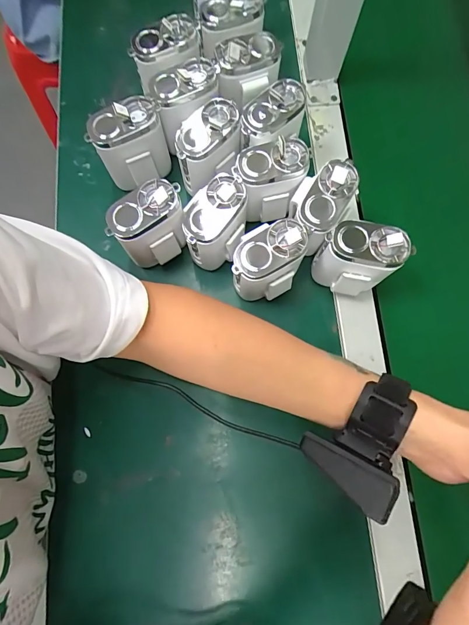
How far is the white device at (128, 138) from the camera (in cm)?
36.9
